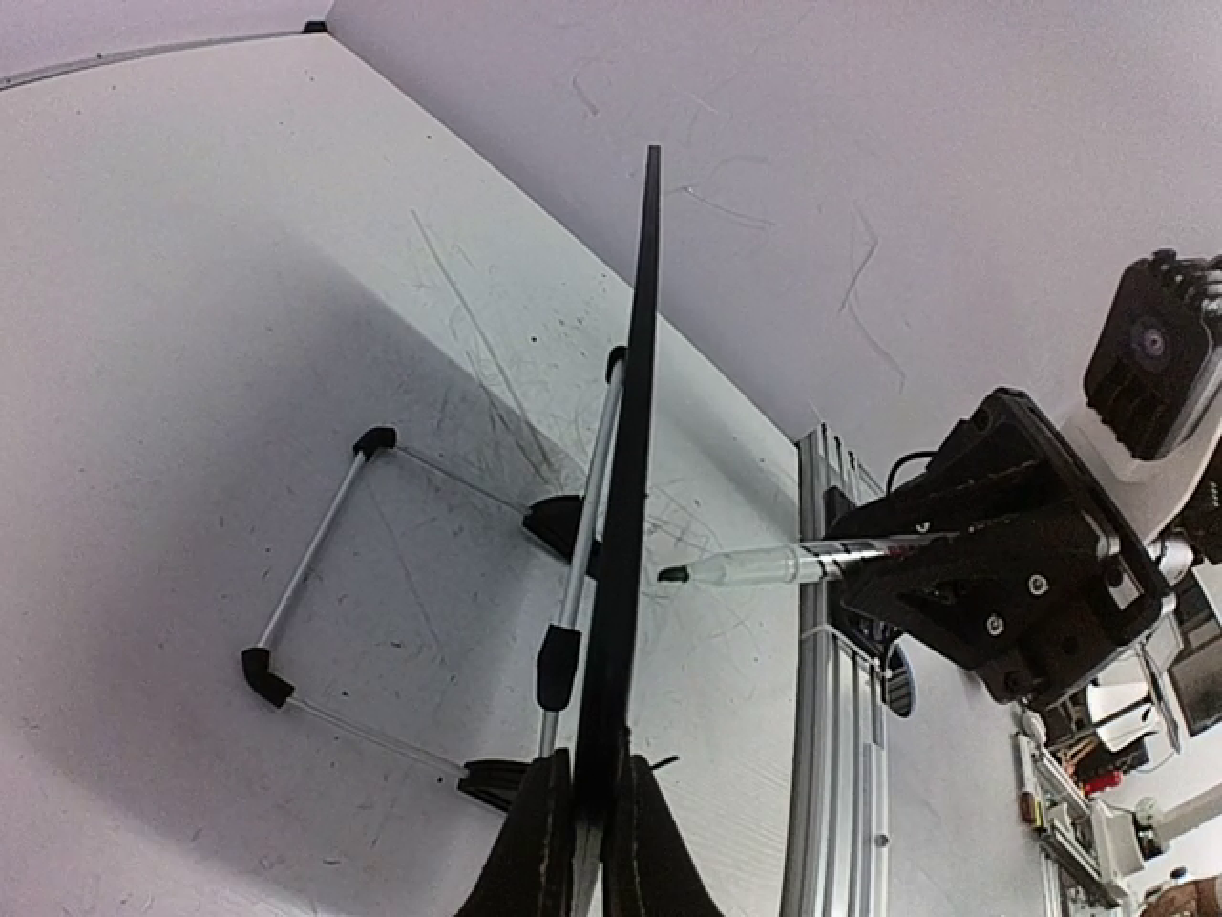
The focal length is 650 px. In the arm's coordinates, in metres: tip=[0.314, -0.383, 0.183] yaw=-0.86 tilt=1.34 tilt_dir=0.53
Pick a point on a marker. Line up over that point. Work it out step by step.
Marker: pixel (808, 562)
Spot straight below the gripper: (297, 868)
Gap right in the picture ~ 0.056 m
Gap up in the picture ~ 0.062 m
Picture right, in the arm's axes = (cos(yaw), sin(yaw)) = (cos(-0.86), sin(-0.86)) = (0.652, -0.758)
Picture up, in the arm's axes = (-sin(yaw), cos(yaw)) = (0.758, 0.652)
Move = gap right * picture right + gap up * picture up = 0.056 * (0.652, -0.758) + 0.062 * (0.758, 0.652) = (0.084, -0.002) m
Target = tip + move = (0.314, -0.383) + (0.084, -0.002) = (0.398, -0.385) m
Length of the move = sqrt(0.084**2 + (-0.002)**2) = 0.084 m
Lined up to begin with (within 0.02 m)? 0.084 >= 0.02, so no
